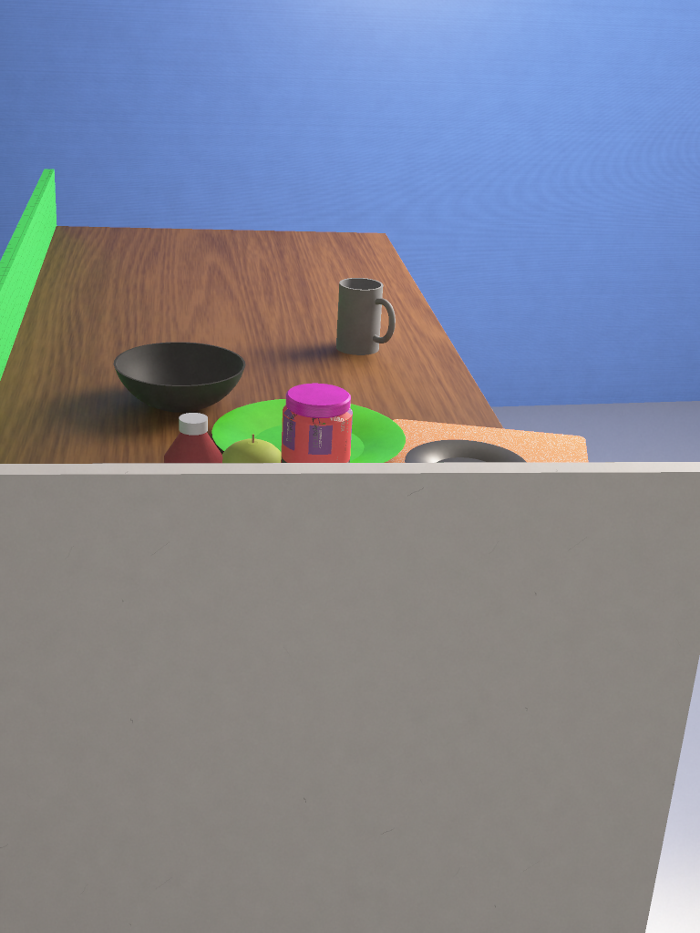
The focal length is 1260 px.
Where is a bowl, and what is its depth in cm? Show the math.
Pixel: (180, 372)
Edges: (118, 377), (240, 377)
Span in pixels = 240 - 118 = 122 px
Real span ≈ 16.0 cm
Distance from the camera = focal length × real span / span in pixels = 1260 × 16.0 / 122 = 165.2 cm
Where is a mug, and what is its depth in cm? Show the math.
Pixel: (362, 316)
Edges: (364, 354), (368, 278)
Span in pixels = √((368 - 364)² + (354 - 278)²) = 76 px
Real span ≈ 12.2 cm
Distance from the camera = focal length × real span / span in pixels = 1260 × 12.2 / 76 = 202.3 cm
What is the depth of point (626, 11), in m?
3.78
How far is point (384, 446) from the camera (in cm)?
159.5
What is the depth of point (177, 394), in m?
1.65
